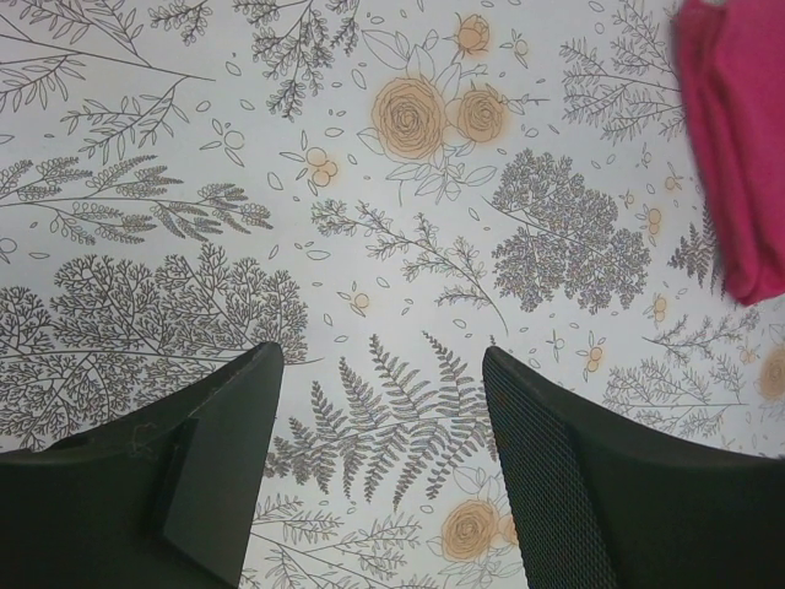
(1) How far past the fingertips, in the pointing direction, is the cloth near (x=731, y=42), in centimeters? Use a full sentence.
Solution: Looking down the gripper's axis, the fingertips are behind the cloth near (x=731, y=42) by 20.8 centimeters.
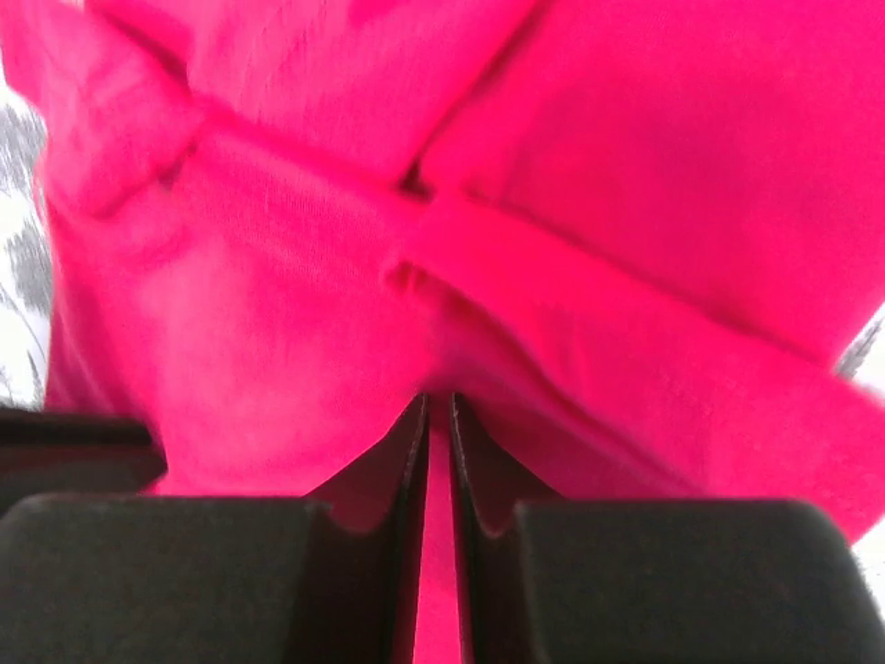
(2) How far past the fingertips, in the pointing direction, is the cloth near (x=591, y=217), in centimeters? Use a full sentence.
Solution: Looking down the gripper's axis, the fingertips are behind the cloth near (x=591, y=217) by 1.6 centimeters.
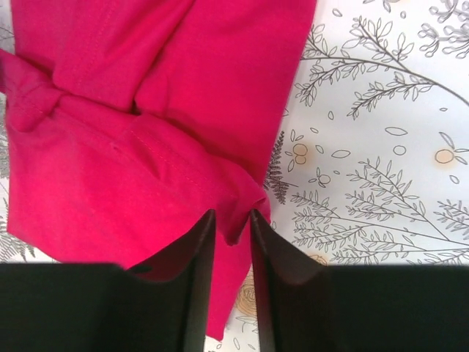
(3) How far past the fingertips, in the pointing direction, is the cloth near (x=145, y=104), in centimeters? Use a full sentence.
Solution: Looking down the gripper's axis, the fingertips are behind the cloth near (x=145, y=104) by 7.8 centimeters.
